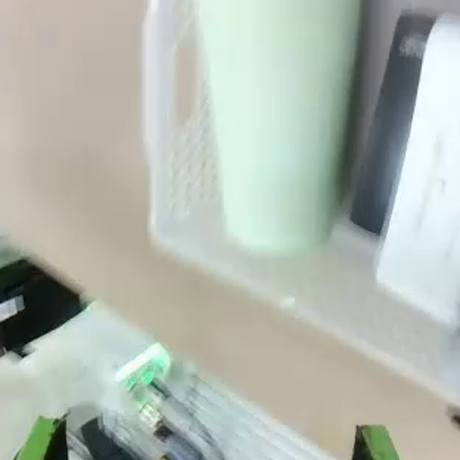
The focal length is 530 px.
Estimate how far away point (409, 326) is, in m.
0.27
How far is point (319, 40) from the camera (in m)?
0.23
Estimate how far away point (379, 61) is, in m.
0.26
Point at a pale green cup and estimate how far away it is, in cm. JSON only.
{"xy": [276, 16], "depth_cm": 22.5}
